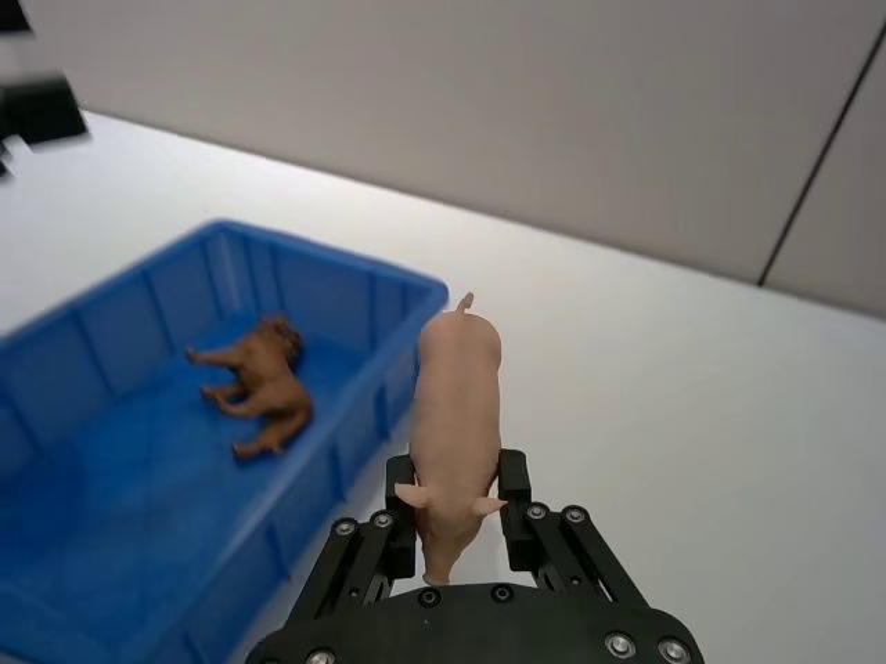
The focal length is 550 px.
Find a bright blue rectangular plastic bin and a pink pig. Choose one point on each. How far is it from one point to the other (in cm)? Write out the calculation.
Bright blue rectangular plastic bin: pixel (146, 545), depth: about 26.0 cm
Pink pig: pixel (453, 436), depth: about 16.3 cm
Gap across the image: about 16.2 cm
Depth gap = 26.0 - 16.3 = 9.7 cm
Total distance = sqrt(gap across the image^2 + depth gap^2) = sqrt(16.2^2 + 9.7^2) = 18.9 cm
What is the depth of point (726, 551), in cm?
27.7
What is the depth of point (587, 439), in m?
0.332
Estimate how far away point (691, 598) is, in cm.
25.7
